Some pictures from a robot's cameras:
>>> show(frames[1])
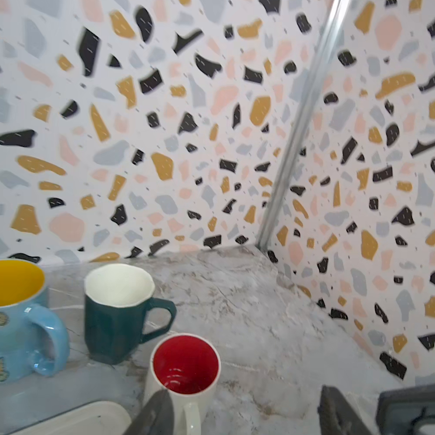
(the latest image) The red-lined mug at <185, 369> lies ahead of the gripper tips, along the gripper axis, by 21.7 cm.
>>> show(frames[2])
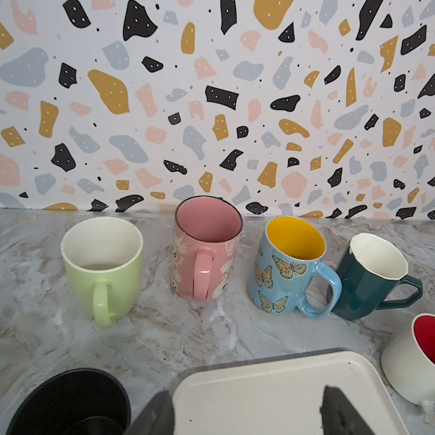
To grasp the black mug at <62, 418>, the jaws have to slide left.
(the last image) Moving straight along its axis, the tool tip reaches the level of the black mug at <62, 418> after 10.9 cm.
